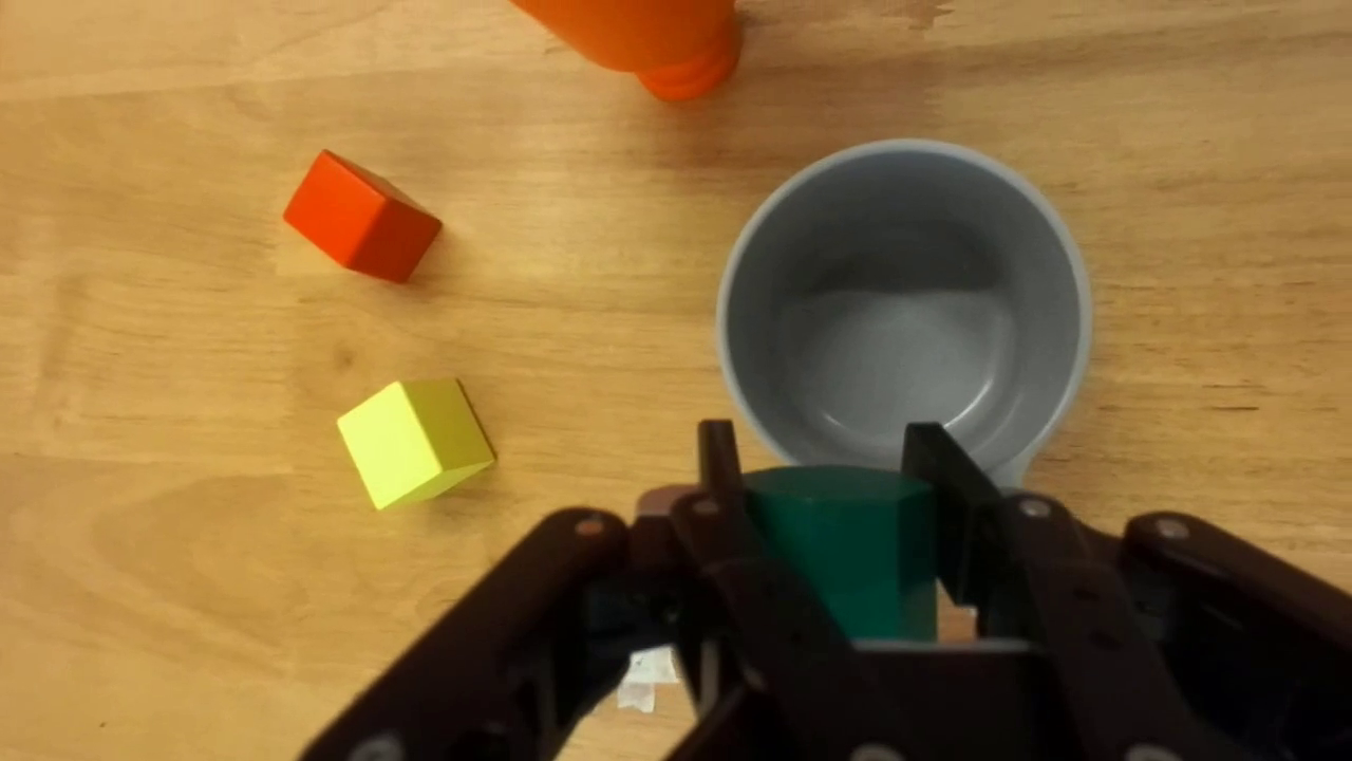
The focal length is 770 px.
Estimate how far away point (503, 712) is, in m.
0.09
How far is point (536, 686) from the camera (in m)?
0.10
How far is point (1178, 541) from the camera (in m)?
0.12
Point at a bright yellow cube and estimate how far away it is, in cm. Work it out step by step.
Pixel: (413, 439)
Opposite edges: (356, 468), (472, 410)
Apparent span = √((472 − 356)² + (468 − 410)²) = 130 px
Actual span ≈ 4.2 cm
Depth = focal length × actual span / apparent span = 770 × 4.2 / 130 = 24.9 cm
